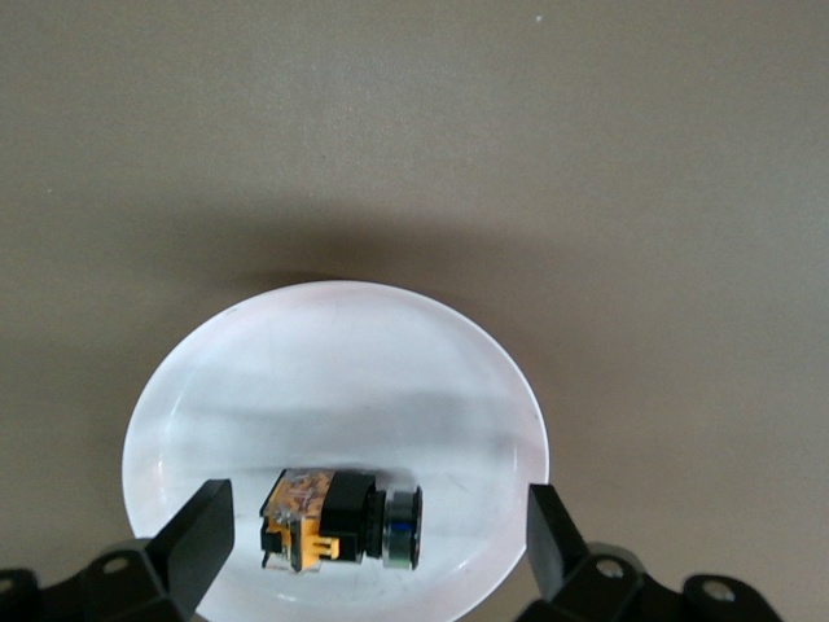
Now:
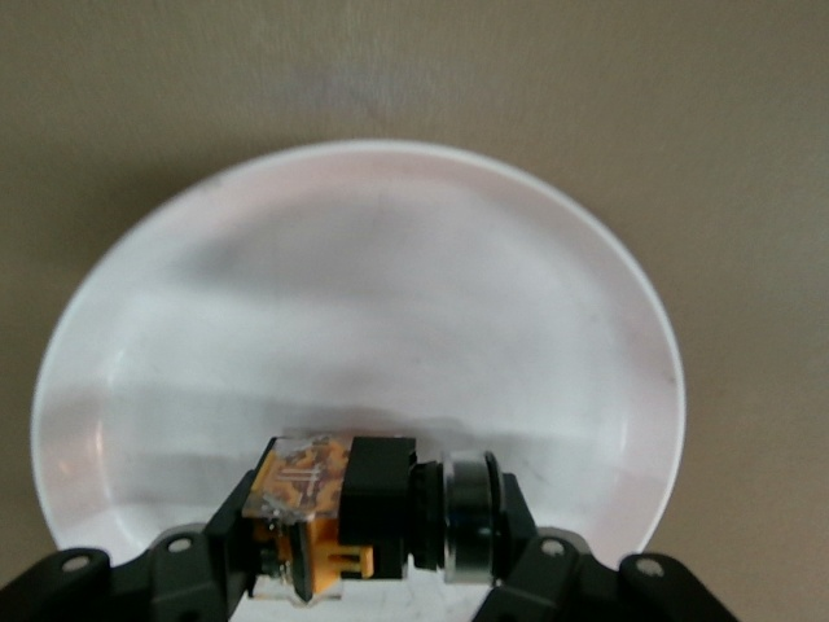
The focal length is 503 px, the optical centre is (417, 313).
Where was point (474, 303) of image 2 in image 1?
[405, 370]
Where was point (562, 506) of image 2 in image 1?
[482, 509]
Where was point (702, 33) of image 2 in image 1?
[541, 192]
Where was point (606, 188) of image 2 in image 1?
[489, 291]
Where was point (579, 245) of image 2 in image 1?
[466, 332]
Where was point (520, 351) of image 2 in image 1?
[439, 400]
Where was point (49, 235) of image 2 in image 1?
[130, 337]
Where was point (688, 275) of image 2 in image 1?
[554, 344]
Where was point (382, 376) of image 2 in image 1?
[346, 420]
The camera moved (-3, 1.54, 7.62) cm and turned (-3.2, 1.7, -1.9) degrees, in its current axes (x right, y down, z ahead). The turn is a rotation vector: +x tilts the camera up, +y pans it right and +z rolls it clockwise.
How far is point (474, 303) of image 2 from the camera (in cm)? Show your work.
In image 1: (405, 370)
Lens distortion: small
Corrected for the turn = (405, 370) rotated by (3.2, -1.7, 1.9) degrees = (389, 341)
Shift in x = 389 - 474 = -85 px
Pixels from centre = 389 - 417 = -28 px
Depth = (focal length * move right - pixels from centre * move ahead) / shift = (503 * (-3) - (-28) * 7.62) / (-85) = (-1509 - (-213.36)) / (-85) = -1295.64 / (-85) = 15.2 cm
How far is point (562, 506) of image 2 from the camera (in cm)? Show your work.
In image 1: (482, 509)
Lens distortion: small
Corrected for the turn = (482, 509) rotated by (3.2, -1.7, 1.9) degrees = (460, 478)
Shift in x = 460 - 562 = -102 px
Pixels from centre = 460 - 417 = 43 px
Depth = (focal length * move right - pixels from centre * move ahead) / shift = (503 * (-3) - 43 * 7.62) / (-102) = (-1509 - 327.66) / (-102) = -1836.66 / (-102) = 18.0 cm
